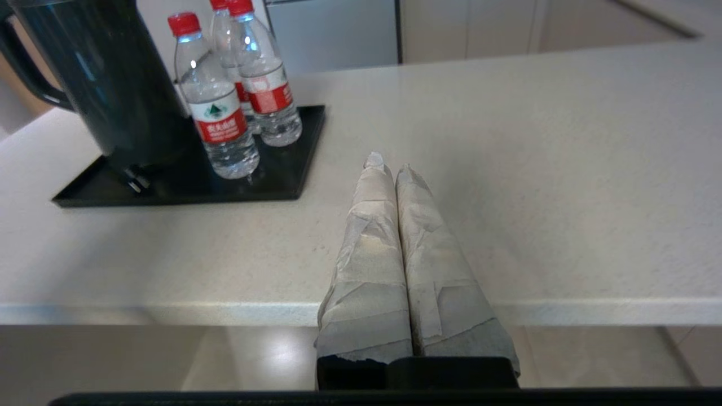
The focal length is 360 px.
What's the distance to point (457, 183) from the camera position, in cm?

44.5 centimeters

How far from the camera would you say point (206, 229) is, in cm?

41.3 centimeters

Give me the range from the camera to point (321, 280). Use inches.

13.8 inches

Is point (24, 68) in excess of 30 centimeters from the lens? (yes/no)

yes

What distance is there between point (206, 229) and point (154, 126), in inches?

8.3 inches

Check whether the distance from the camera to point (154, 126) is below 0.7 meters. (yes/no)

yes

